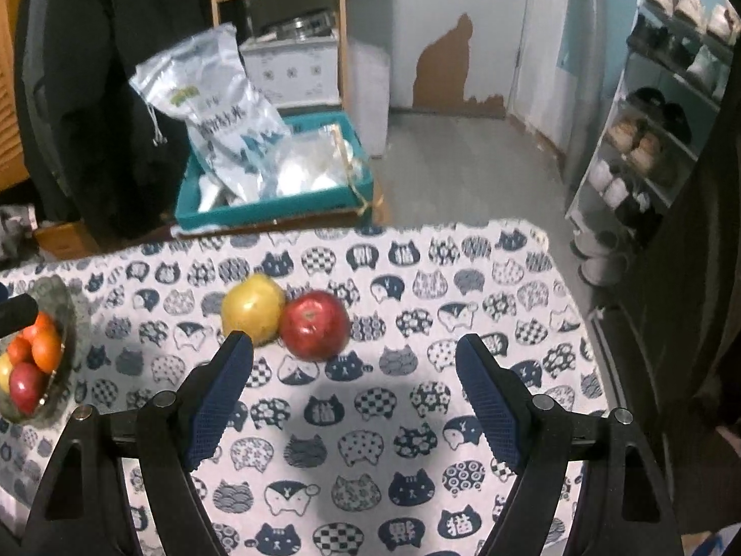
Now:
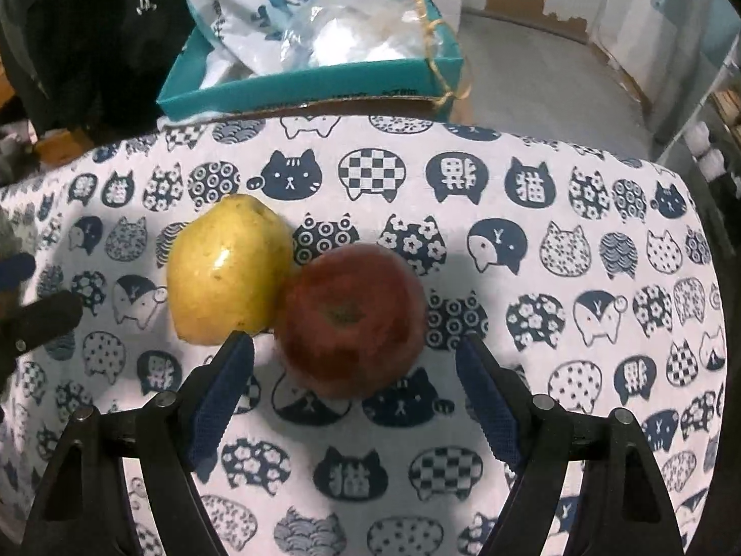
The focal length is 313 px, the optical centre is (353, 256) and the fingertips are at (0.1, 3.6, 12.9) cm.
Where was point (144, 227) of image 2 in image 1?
[191, 295]
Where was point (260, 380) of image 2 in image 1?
[270, 366]
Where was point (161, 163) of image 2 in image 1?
[197, 258]
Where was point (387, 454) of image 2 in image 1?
[341, 396]
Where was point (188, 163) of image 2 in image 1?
[217, 258]
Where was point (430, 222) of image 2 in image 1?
[350, 282]
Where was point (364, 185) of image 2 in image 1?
[315, 267]
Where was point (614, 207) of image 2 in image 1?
[463, 255]
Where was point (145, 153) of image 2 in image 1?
[185, 252]
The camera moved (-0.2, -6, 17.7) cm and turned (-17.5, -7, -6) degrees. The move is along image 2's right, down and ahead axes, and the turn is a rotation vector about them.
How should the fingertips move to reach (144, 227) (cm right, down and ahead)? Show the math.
Match in image 1: (191, 295)
Lens distortion: too large to triangulate
Depth by eye ≈ 19.3 cm
Right of the camera ≈ -15.4 cm
Down from the camera ≈ -2.1 cm
Offset = (right, down, depth) - fingertips = (-15.4, -2.1, 19.3) - (0.1, 3.6, 12.9) = (-15.5, -5.7, 6.4) cm
Would the fingertips close on that exact spot? no
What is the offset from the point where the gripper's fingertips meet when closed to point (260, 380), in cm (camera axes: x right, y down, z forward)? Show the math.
Match in image 1: (270, 366)
Lens distortion: small
Corrected for the turn = (270, 366) rotated by (17.5, 7, 6) degrees = (308, 258)
Shift in y = 258 - 380 = -122 px
Pixels from centre = 258 - 256 = 2 px
Depth = (focal length * move down - pixels from centre * move ahead) / shift = (313 * (-6) - 2 * 17.7) / (-122) = (-1878 - 35.4) / (-122) = -1913.4 / (-122) = 15.7 cm
Right of the camera ≈ -5.1 cm
Down from the camera ≈ 6.8 cm
Offset = (right, down, depth) - fingertips = (-5.1, 6.8, 15.7) - (0.1, 3.6, 12.9) = (-5.2, 3.2, 2.8) cm
Would the fingertips close on that exact spot? no
